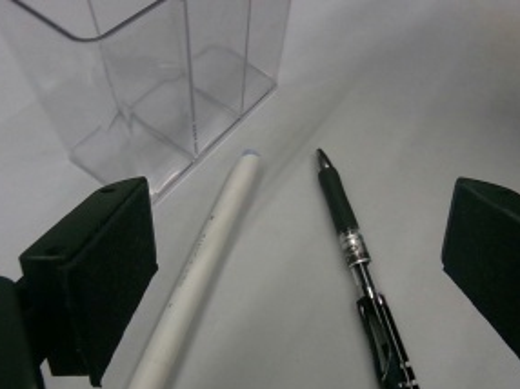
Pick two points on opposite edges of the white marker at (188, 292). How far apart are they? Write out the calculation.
Real span ≈ 1.3 cm
Edges: (176, 287), (203, 299)
Span in the image = √((203 - 176)² + (299 - 287)²) = 30 px
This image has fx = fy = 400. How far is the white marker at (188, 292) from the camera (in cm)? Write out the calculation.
Distance from the camera = focal length · real span / span in the image = 400 · 1.3 / 30 = 17.3 cm
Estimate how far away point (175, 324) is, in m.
0.177
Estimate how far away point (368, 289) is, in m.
0.193
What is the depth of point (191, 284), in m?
0.184
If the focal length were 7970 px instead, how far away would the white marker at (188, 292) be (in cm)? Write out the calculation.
Distance from the camera = focal length · real span / span in the image = 7970 · 1.3 / 30 = 345.4 cm
